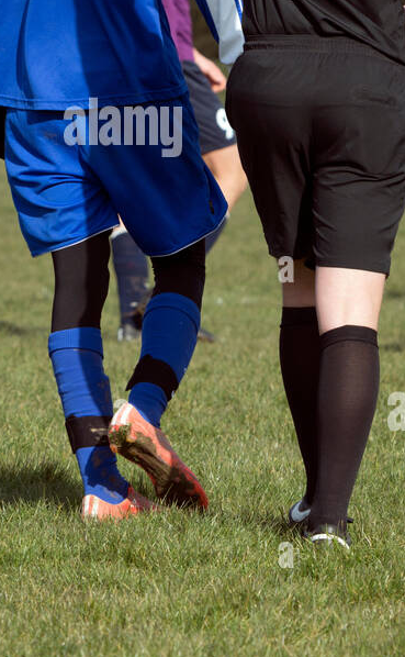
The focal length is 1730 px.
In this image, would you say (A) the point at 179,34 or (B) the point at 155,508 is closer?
(B) the point at 155,508

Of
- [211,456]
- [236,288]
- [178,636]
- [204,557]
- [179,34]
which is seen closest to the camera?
[178,636]

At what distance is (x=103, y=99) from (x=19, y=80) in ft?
0.80

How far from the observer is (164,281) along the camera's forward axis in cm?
487

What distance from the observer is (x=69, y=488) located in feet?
17.2

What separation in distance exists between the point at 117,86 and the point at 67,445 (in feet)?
5.35

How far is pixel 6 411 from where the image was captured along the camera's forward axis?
6.47m

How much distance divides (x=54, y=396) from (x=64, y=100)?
2.47 meters

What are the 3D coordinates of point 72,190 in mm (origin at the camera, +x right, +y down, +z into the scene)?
(-352, -373, 4681)

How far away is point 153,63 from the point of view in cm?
463

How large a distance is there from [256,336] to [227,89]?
496cm

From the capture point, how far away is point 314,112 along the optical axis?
416 centimetres

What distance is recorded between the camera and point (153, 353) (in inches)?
188

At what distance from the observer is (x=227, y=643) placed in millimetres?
3689

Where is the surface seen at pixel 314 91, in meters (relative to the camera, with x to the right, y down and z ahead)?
(0.27, -0.57, 4.15)

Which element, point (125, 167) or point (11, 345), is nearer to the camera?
point (125, 167)

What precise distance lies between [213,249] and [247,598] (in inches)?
395

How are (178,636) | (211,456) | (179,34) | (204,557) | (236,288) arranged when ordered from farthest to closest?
(236,288)
(179,34)
(211,456)
(204,557)
(178,636)

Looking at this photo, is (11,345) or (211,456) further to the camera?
(11,345)

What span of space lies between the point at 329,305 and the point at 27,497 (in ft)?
4.12

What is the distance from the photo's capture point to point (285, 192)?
4.29 metres

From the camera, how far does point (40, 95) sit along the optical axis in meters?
4.60

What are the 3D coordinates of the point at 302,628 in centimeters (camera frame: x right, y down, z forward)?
(21, 64, 379)
